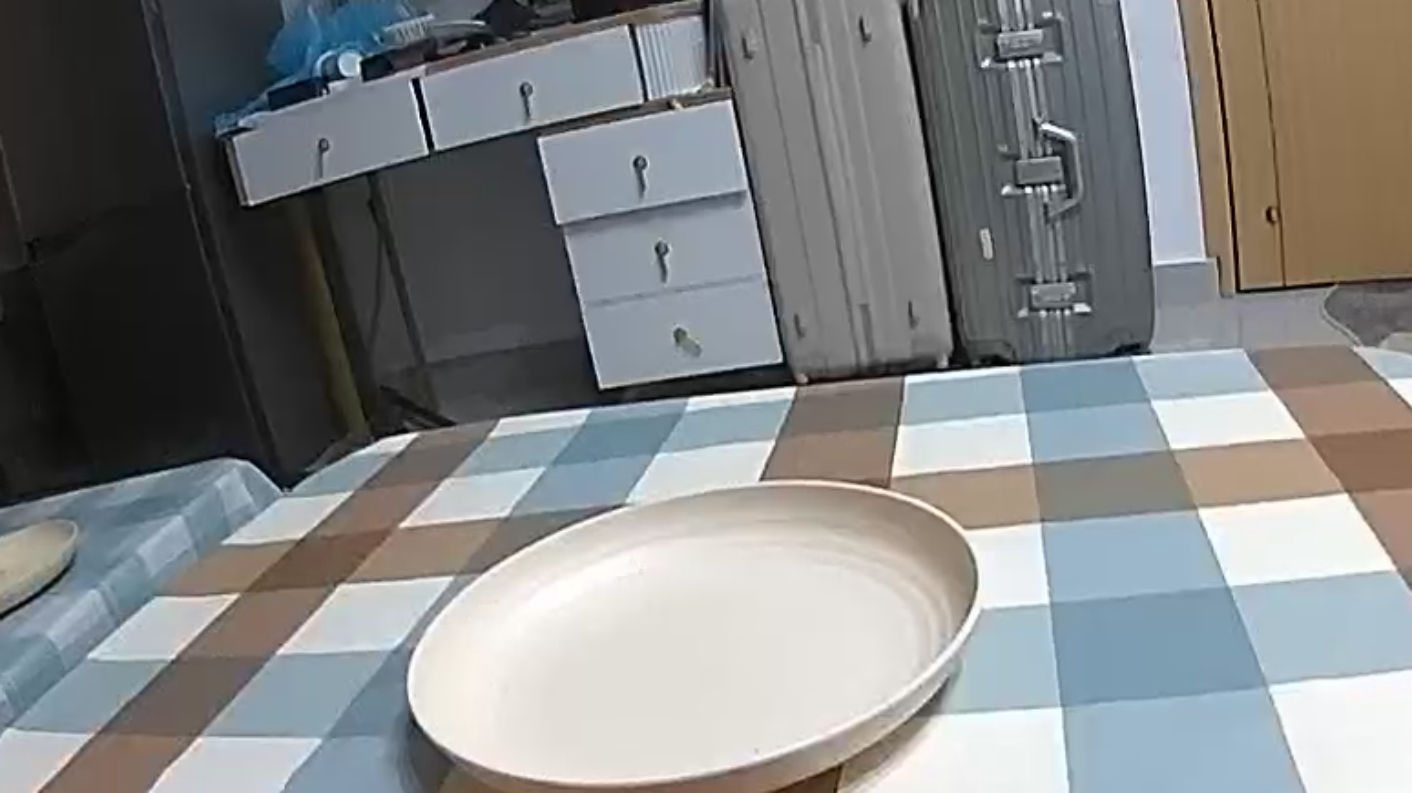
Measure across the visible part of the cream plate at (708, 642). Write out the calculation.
Physical size ≈ 19.1 cm
Edges: (411, 704), (976, 596)
Size in pixels = √((976 − 411)² + (704 − 596)²) = 575 px
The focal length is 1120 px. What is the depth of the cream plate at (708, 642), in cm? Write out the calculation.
Depth = focal length × physical size ÷ size in pixels = 1120 × 19.1 ÷ 575 = 37.2 cm
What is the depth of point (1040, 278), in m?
1.772
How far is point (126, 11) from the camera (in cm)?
174.9
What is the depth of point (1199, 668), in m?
0.332
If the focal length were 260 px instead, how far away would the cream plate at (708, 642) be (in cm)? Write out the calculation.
Depth = focal length × physical size ÷ size in pixels = 260 × 19.1 ÷ 575 = 8.6 cm
